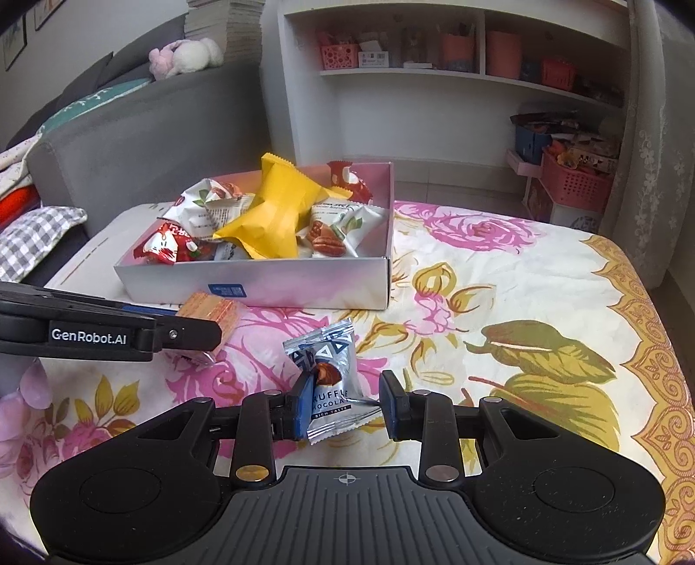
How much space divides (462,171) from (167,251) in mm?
1110

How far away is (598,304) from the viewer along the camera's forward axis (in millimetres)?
222

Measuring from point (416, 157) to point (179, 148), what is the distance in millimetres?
821

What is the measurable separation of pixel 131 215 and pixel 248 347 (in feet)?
1.32

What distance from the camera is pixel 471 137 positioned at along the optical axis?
99.2 centimetres

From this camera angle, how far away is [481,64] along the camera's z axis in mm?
671

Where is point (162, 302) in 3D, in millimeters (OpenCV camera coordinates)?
(-173, 3, 267)

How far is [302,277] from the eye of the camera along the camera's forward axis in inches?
8.80

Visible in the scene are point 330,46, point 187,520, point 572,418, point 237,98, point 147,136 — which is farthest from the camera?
point 237,98

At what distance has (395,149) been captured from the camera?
1.10 metres

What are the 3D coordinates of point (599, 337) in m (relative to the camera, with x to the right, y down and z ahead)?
(0.197, 0.029, 0.198)

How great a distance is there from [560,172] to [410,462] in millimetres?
805

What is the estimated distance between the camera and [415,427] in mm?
93

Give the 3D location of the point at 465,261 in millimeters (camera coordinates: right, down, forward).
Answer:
(104, -34, 275)

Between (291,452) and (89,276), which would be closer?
(291,452)

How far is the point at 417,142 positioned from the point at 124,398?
1163 millimetres

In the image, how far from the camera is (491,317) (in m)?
0.23

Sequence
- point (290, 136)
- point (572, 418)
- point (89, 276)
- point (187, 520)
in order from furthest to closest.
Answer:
point (290, 136), point (89, 276), point (572, 418), point (187, 520)

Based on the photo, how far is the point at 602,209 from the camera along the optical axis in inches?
25.34

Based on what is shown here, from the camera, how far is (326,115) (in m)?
0.91

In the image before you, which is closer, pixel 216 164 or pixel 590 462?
pixel 590 462

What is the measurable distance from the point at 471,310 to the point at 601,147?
0.74m

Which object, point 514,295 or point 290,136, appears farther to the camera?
point 290,136
